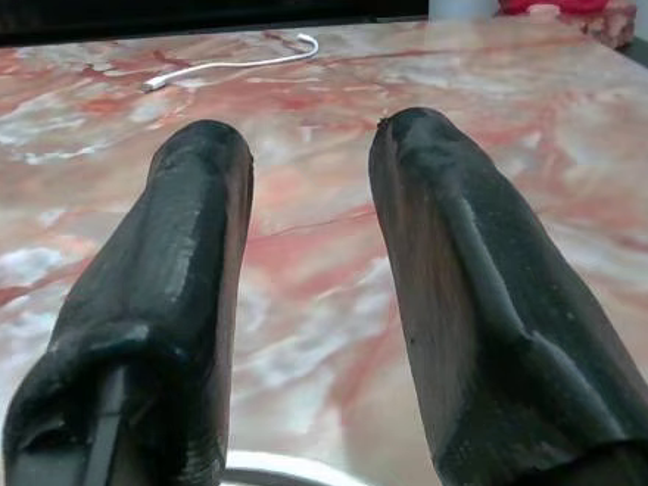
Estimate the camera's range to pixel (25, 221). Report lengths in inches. 14.6
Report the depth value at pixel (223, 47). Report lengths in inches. 27.3
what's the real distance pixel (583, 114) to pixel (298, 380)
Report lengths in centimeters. 35.7
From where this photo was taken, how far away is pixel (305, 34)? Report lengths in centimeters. 71.4
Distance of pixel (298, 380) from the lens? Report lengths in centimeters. 25.2
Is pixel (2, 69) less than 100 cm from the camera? yes
